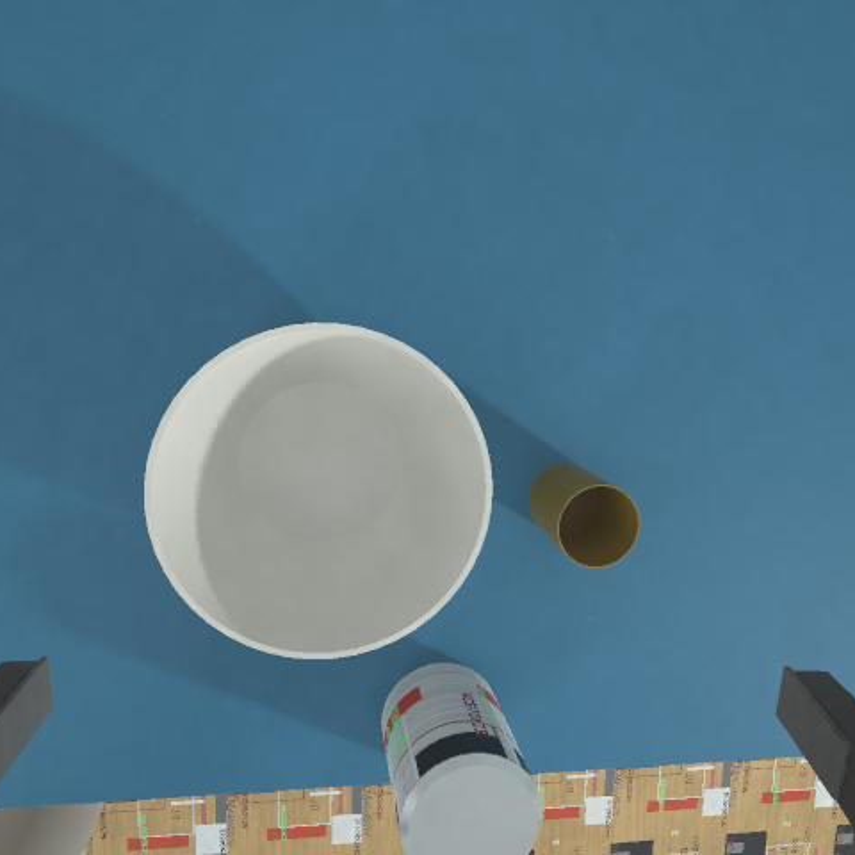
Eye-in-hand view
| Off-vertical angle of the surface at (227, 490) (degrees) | 40 |
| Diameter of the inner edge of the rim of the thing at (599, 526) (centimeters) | 5 |
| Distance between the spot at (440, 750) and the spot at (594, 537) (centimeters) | 16 |
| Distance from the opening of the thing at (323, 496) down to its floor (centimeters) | 8 |
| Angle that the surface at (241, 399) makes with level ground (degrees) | 53 |
